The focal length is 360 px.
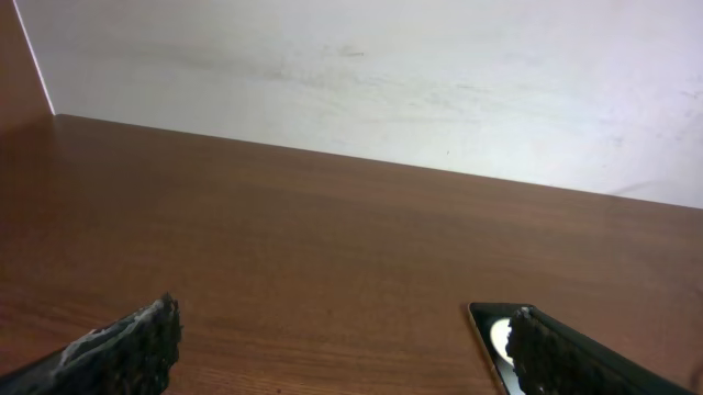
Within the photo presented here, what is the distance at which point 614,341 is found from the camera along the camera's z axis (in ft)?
1.08

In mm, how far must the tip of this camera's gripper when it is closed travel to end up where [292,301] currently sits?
245

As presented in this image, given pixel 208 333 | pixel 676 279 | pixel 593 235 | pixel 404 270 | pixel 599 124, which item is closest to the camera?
pixel 208 333

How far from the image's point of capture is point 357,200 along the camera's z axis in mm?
502

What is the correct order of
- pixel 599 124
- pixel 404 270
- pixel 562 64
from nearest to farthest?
1. pixel 404 270
2. pixel 562 64
3. pixel 599 124

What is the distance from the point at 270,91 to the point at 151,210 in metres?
0.28

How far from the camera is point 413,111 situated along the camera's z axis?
585mm

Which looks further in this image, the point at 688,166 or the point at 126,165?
the point at 688,166

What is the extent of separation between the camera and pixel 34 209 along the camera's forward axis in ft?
1.31

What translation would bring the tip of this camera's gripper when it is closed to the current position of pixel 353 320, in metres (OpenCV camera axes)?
(0.002, 0.075, 0.220)

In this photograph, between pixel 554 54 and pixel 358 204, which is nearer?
pixel 358 204

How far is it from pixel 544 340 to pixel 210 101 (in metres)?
0.63

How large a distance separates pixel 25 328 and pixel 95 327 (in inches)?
1.89

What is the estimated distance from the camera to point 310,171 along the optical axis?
56.1 centimetres

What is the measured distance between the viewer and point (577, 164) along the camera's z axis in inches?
23.80

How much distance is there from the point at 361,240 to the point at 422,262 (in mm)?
74

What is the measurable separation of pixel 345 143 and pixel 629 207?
492mm

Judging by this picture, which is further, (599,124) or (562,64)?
(599,124)

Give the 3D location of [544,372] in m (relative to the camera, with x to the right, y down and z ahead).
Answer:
(0.046, 0.042, 0.084)

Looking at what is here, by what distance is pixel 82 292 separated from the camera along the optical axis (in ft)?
1.01

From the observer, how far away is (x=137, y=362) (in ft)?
0.25

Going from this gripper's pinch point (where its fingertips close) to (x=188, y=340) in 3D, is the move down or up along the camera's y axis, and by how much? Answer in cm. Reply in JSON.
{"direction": "down", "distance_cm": 7.9}

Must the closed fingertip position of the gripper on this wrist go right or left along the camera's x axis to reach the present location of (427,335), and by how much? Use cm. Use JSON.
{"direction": "right", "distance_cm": 6.7}

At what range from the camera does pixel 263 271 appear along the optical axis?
35.6cm

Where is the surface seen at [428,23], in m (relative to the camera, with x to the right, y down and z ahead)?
(0.113, -0.257, 0.521)

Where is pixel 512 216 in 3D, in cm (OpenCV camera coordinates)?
(23.2, 2.7, 51.6)

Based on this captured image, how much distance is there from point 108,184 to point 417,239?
0.40 m
